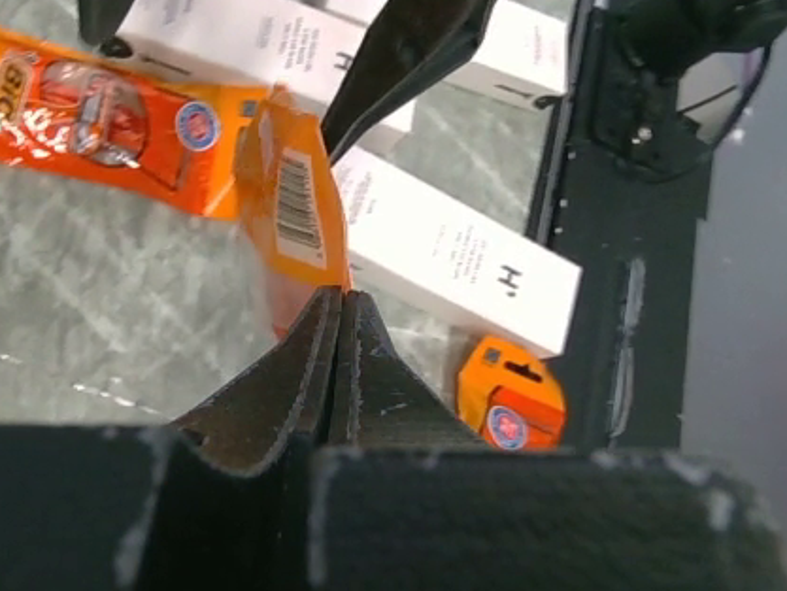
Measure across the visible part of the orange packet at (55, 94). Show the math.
Actual span ≈ 6.2 cm
Opposite edges: (37, 169), (66, 50)
Apparent span = √((66 - 37)² + (169 - 50)²) = 122 px
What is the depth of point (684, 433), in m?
0.472
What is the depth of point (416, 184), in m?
0.407
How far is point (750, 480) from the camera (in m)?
0.484
